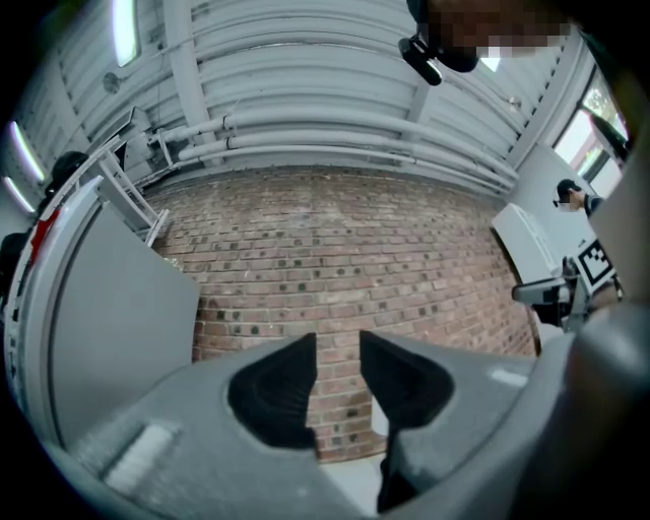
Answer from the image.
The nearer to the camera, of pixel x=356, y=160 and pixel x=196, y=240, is pixel x=196, y=240.
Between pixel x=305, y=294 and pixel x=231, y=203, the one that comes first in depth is pixel x=305, y=294.
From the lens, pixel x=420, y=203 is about 1.046 m away.
